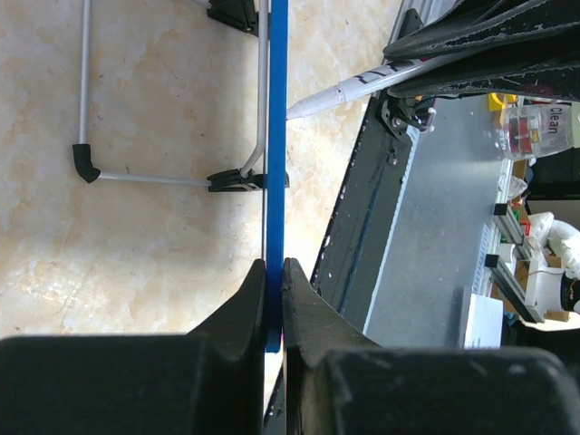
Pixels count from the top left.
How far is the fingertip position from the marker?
From the fingertips, the distance to the marker comes to 9.9 centimeters.

